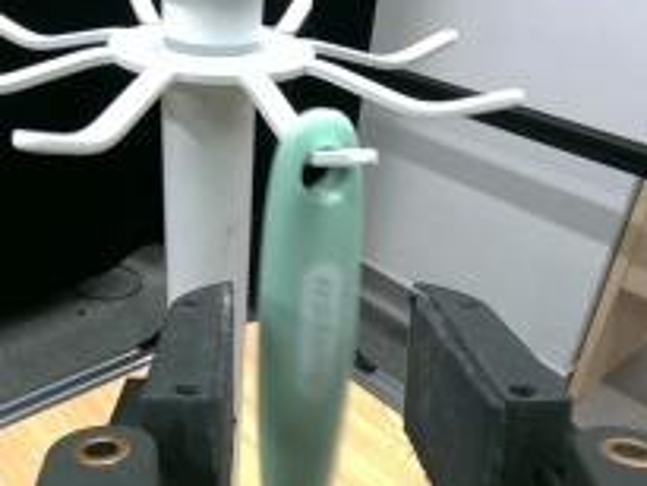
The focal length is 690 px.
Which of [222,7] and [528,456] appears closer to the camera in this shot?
[528,456]

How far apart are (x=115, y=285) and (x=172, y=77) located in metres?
1.892

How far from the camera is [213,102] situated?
0.133 m

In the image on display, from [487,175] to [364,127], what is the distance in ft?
1.264

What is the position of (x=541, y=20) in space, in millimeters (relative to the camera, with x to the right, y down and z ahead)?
(426, -438, 1435)

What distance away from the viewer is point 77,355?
64.41 inches

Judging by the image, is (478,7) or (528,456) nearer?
(528,456)

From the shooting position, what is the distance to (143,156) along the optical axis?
1.656 meters

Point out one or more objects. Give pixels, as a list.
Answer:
- green utensil (307, 377)

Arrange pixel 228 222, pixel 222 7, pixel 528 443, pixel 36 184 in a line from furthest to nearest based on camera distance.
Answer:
pixel 36 184 > pixel 228 222 > pixel 222 7 > pixel 528 443

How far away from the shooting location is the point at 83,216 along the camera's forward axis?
1590mm

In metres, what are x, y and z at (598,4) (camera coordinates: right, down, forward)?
(0.503, -0.438, 1.349)

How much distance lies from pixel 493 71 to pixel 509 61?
4.0cm

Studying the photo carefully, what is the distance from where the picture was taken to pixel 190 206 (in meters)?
0.143

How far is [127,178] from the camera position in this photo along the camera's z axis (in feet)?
5.416

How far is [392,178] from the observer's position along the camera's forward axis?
1834 millimetres

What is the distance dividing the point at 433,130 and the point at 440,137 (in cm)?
2.5

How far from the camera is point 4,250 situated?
1467mm
